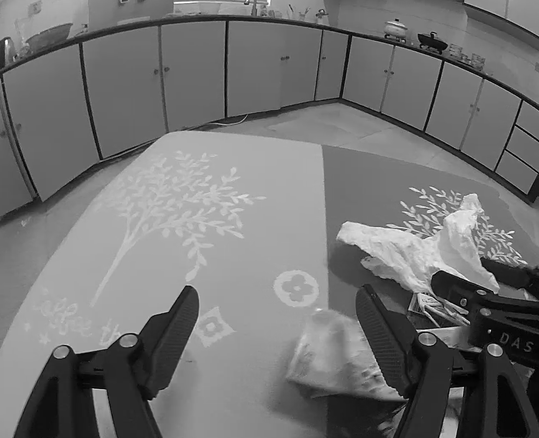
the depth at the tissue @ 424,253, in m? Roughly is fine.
0.17 m
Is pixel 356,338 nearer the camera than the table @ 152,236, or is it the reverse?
pixel 356,338
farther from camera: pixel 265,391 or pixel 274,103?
pixel 274,103
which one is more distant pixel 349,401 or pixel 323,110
pixel 323,110
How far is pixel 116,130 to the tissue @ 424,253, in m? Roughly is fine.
1.47 m
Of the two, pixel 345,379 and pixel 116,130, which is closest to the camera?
pixel 345,379
